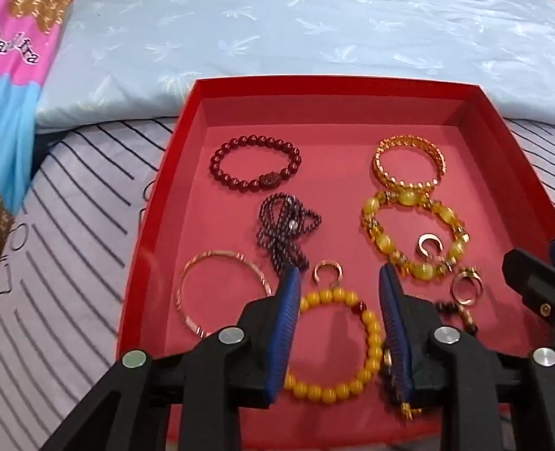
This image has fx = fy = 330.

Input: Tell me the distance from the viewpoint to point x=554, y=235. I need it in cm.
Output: It's roughly 14.8 centimetres from the lens.
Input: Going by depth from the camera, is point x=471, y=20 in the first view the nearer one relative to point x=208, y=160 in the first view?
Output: no
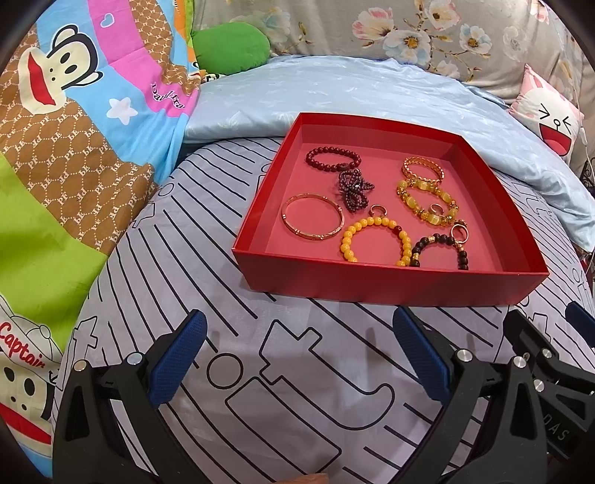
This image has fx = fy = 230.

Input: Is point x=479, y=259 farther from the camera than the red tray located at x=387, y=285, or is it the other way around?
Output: I'd go with point x=479, y=259.
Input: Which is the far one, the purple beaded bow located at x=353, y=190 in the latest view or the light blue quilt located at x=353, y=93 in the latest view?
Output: The light blue quilt.
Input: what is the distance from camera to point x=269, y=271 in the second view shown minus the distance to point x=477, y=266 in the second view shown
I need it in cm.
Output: -2.4 centimetres.
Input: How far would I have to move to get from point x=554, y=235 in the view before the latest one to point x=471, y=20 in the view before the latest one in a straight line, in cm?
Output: approx 37.7 centimetres
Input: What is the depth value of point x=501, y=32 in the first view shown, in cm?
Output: Point x=501, y=32 in the first view shown sits about 33.1 centimetres away.
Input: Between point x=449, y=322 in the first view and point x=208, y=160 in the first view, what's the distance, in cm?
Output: roughly 20.6 centimetres
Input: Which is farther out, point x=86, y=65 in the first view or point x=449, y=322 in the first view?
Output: The more distant is point x=86, y=65 in the first view.
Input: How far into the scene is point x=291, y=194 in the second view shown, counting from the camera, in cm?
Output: About 23.4 centimetres from the camera.
